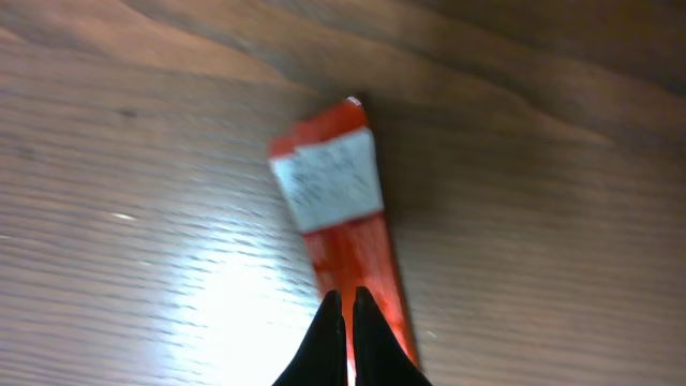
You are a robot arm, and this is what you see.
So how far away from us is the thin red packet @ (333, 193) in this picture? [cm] 11.2 cm
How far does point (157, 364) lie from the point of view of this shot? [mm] 128 mm
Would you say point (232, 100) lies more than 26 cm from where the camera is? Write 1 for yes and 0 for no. 0
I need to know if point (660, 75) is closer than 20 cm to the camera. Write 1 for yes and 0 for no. 1
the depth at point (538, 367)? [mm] 129 mm
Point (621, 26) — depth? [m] 0.113 m
